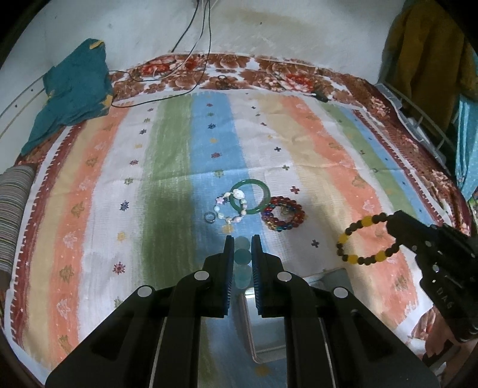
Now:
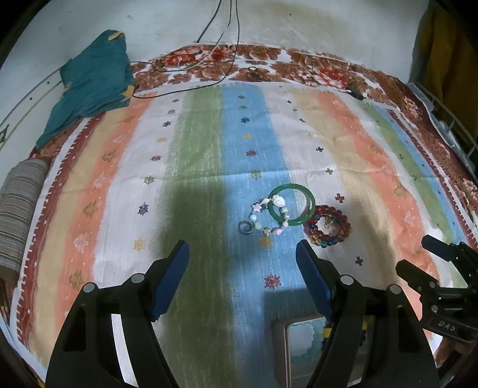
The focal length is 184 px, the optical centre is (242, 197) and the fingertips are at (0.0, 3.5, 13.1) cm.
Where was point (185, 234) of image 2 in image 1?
[160, 225]
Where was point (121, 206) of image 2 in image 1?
[105, 205]
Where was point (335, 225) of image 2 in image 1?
[290, 213]
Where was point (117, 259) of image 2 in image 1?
[103, 251]
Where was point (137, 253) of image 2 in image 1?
[120, 244]
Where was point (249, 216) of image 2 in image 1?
[213, 208]
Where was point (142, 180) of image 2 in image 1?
[122, 181]
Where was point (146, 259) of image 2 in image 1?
[128, 248]
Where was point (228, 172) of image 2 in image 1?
[195, 171]
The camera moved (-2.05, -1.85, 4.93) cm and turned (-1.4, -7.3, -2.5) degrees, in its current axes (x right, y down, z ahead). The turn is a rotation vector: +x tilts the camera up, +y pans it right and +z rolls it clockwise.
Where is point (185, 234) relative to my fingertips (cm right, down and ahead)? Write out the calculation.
In image 1: (160, 225)
Lens distortion: too large to triangulate
Depth ≈ 24.9 cm
Right of the camera ≈ -8.0 cm
Down from the camera ≈ 5.3 cm
Offset = (right, down, depth) − fingertips = (-8.0, 5.3, 24.9) − (0.0, 3.5, 13.1) = (-8.0, 1.8, 11.8) cm
Between the fingers? no
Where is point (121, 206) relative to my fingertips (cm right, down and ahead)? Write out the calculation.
In image 1: (105, 205)
Lens distortion: too large to triangulate
Depth ≈ 26.4 cm
Right of the camera ≈ -20.6 cm
Down from the camera ≈ 1.6 cm
Offset = (right, down, depth) − fingertips = (-20.6, 1.6, 26.4) − (0.0, 3.5, 13.1) = (-20.6, -1.9, 13.3) cm
Between the fingers? no
